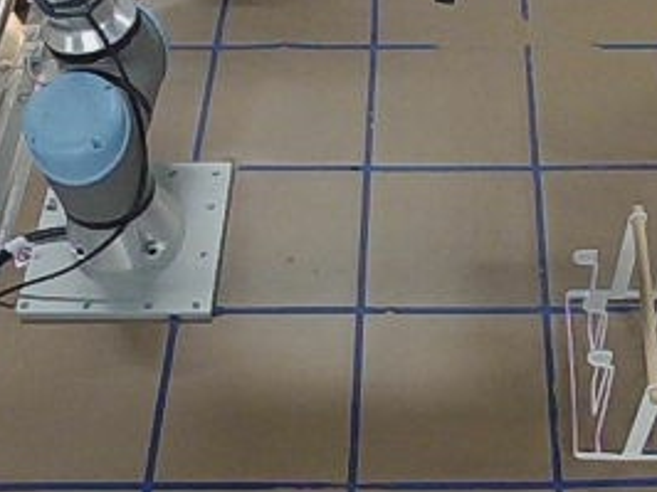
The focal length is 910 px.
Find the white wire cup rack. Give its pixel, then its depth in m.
(626, 372), 1.126 m
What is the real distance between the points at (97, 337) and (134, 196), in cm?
19.0
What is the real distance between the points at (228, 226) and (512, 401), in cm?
46.3
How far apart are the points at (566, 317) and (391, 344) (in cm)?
22.7
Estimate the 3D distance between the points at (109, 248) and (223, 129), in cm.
28.7
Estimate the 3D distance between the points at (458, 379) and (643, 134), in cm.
48.3
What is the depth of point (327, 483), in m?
1.06
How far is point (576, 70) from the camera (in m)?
1.40
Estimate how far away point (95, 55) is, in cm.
106.7
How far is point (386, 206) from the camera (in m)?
1.26
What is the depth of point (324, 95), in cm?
136.7
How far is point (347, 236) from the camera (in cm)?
124.0
